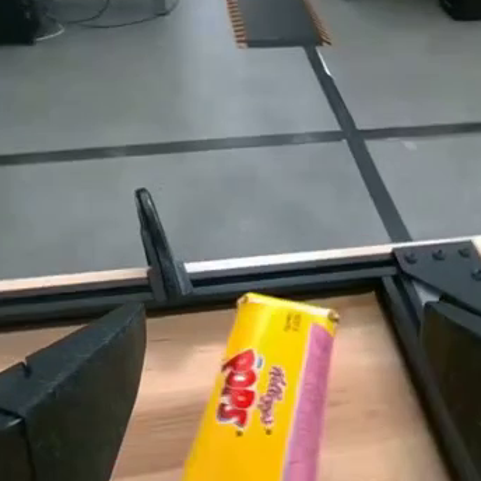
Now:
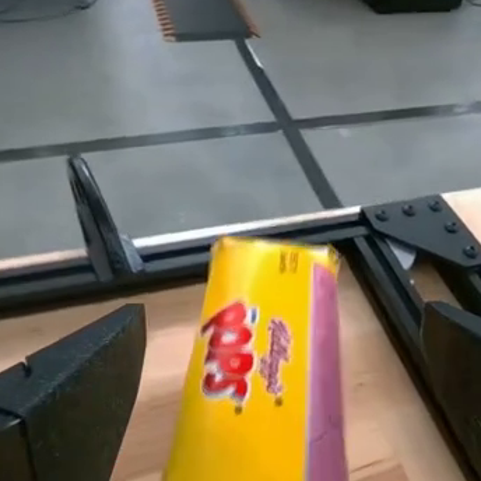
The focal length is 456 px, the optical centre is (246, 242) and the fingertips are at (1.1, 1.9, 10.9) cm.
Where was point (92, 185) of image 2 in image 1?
[154, 215]
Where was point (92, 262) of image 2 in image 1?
[151, 282]
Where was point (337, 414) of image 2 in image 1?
[314, 446]
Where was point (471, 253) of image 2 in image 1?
out of view
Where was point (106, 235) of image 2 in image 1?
[163, 261]
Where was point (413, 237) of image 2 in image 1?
[438, 281]
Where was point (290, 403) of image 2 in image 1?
[277, 433]
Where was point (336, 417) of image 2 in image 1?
[312, 448]
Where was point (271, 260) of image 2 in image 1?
[279, 319]
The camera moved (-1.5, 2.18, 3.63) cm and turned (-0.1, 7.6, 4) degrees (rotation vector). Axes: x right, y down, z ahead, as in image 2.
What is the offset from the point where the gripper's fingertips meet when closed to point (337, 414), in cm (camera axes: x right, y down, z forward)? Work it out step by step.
Same point in image 1: (314, 446)
Lens distortion: small
Without the rotation = (314, 446) rotated by (0.1, -7.6, -4) degrees = (267, 439)
Disparity in x = 267 - 337 = -70 px
Pixels from centre = 267 - 246 = 21 px
Depth = (focal length * move right - pixels from centre * move ahead) / disparity = (456 * (-1.5) - 21 * 3.63) / (-70) = (-684 - 76.23) / (-70) = -760.23 / (-70) = 10.9 cm
Right of the camera = (x - centre x) * depth / focal length = (337 - 246) * 10.9 / 456 = 2.2 cm
Down from the camera = (y - centre y) * depth / focal length = (414 - 242) * 10.9 / 456 = 4.1 cm
From the fingertips = (right, down, depth) - fingertips = (2.2, 4.1, 10.9) - (1.1, 1.9, 10.9) = (1.1, 2.2, 0.0) cm
Between the fingers? no
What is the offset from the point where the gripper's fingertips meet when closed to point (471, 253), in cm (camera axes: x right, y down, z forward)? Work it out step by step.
Same point in image 1: out of view, so can't triangulate
Estimated depth: about 28.2 cm
Right of the camera = (x - centre x) * depth / focal length = (471 - 246) * 28.2 / 456 = 13.9 cm
Down from the camera = (y - centre y) * depth / focal length = (253 - 242) * 28.2 / 456 = 0.7 cm
From the fingertips = (right, down, depth) - fingertips = (13.9, 0.7, 28.2) - (1.1, 1.9, 10.9) = (12.8, -1.2, 17.3) cm
Between the fingers? no
